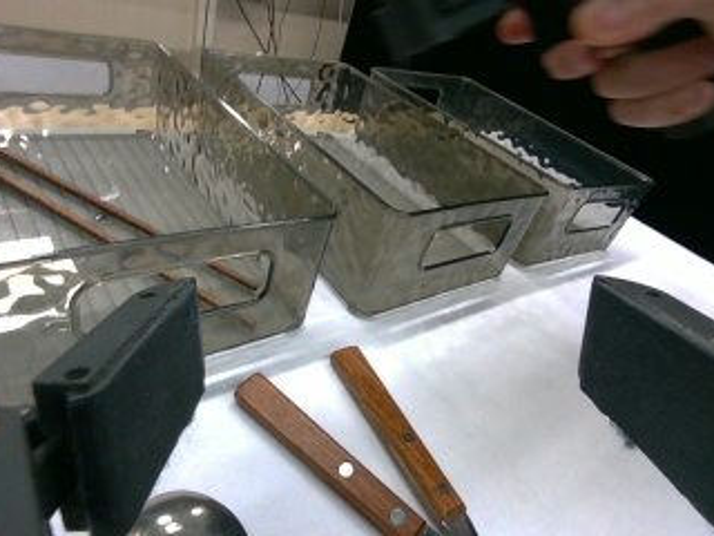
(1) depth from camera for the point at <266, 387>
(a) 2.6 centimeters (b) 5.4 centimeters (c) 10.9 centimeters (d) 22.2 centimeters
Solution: d
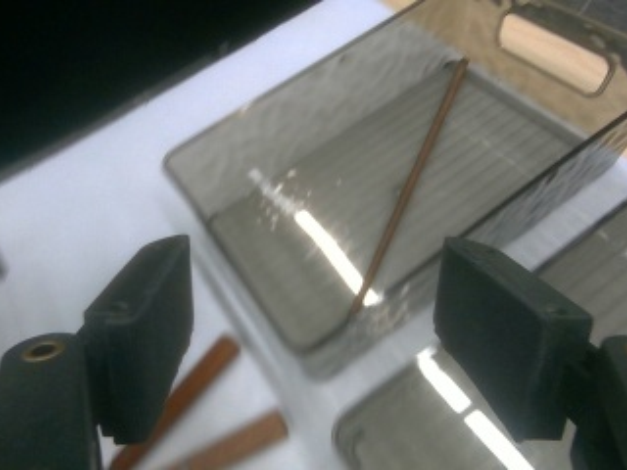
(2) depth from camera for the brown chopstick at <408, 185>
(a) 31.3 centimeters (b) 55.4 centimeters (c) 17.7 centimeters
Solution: a
